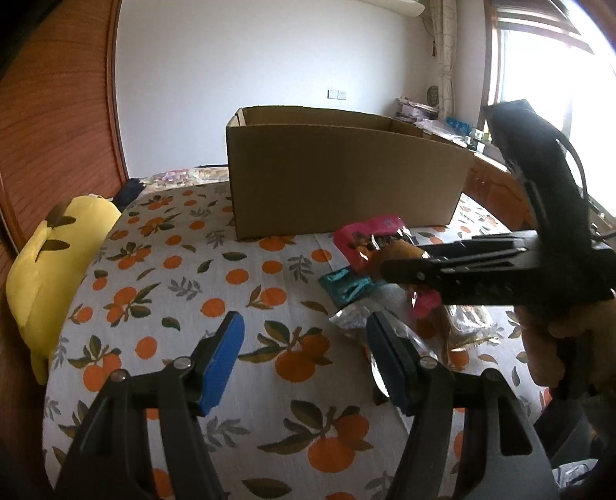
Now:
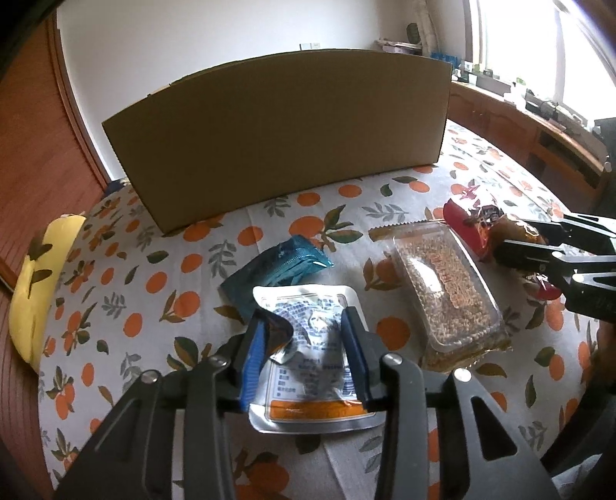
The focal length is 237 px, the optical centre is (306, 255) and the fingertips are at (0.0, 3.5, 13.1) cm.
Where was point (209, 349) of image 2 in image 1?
[299, 331]
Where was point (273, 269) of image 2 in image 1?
[351, 280]
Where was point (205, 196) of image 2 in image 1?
[287, 218]
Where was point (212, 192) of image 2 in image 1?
[294, 216]
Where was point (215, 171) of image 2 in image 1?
[303, 201]
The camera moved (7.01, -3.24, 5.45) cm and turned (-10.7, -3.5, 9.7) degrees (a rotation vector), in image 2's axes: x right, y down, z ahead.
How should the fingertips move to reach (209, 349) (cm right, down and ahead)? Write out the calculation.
In image 1: (299, 331)
Lens distortion: too large to triangulate
Estimated depth ≈ 12.3 cm
Right of the camera ≈ -5.7 cm
Down from the camera ≈ 5.6 cm
From the fingertips = (right, down, depth) - fingertips = (-5.7, 5.6, 12.3) - (0.0, 3.5, 13.1) = (-5.7, 2.1, -0.8) cm
Between the fingers? no
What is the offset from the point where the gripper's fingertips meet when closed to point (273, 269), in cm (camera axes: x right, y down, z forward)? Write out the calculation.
In image 1: (351, 280)
Lens distortion: small
With the camera's turn undone = (351, 280) rotated by (10.7, 3.5, -9.7) degrees = (366, 227)
Disparity in x = 366 - 273 = 93 px
Pixels from centre = 366 - 306 = 60 px
Depth = (focal length × move right - pixels from centre × move ahead) / disparity = (237 × 7.01 - 60 × 5.45) / 93 = (1661.37 - 327) / 93 = 1334.37 / 93 = 14.3 cm
Right of the camera = (x - centre x) × depth / focal length = (273 - 306) × 14.3 / 237 = -2.0 cm
Down from the camera = (y - centre y) × depth / focal length = (269 - 255) × 14.3 / 237 = 0.8 cm
From the fingertips = (right, down, depth) - fingertips = (-2.0, 0.8, 14.3) - (0.0, 3.5, 13.1) = (-2.0, -2.7, 1.2) cm
Between the fingers? no
